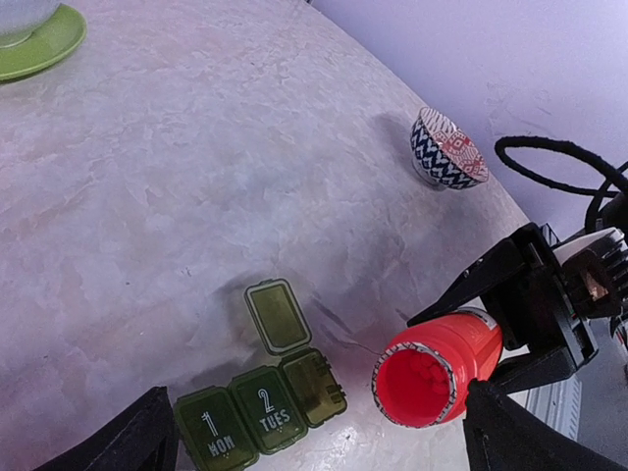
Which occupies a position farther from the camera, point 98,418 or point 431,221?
point 431,221

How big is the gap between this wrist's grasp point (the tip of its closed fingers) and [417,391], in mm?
71

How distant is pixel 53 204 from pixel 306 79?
324mm

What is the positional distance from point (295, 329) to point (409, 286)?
13.3 cm

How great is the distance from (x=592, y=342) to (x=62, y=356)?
0.978 ft

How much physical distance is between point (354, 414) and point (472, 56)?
2.140ft

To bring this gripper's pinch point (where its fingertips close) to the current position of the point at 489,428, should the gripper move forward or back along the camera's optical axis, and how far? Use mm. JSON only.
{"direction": "back", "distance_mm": 17}

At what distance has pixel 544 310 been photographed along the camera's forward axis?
0.175 meters

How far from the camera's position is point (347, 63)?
19.78 inches

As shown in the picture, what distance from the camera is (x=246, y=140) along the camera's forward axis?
11.05 inches

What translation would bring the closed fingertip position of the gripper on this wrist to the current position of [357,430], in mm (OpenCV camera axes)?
(25, 69, 96)

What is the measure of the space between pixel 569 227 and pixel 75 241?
2.589 feet

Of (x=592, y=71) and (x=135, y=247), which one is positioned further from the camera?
(x=592, y=71)

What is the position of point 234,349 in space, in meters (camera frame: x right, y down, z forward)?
(-0.045, 0.063, 0.182)

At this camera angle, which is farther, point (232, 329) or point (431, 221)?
point (431, 221)

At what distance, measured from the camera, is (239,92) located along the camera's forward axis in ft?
1.032

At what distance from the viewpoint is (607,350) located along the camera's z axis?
49.1 centimetres

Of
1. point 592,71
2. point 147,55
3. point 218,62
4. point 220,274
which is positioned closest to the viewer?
point 220,274

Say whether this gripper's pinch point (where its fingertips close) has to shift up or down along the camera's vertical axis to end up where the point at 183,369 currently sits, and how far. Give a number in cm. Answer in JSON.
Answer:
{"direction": "down", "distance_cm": 1.8}

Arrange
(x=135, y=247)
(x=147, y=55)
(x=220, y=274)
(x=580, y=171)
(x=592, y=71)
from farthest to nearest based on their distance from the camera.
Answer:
(x=580, y=171), (x=592, y=71), (x=147, y=55), (x=220, y=274), (x=135, y=247)

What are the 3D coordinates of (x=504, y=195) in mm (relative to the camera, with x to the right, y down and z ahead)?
(335, -71, 549)

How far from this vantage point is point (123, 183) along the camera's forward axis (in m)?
0.200

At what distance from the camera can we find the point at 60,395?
121 mm

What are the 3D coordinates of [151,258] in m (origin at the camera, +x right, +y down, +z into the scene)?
(-0.095, 0.013, 0.186)

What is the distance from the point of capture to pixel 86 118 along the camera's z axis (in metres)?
0.209

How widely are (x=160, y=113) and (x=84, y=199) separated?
0.104m

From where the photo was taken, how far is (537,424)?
0.206 feet
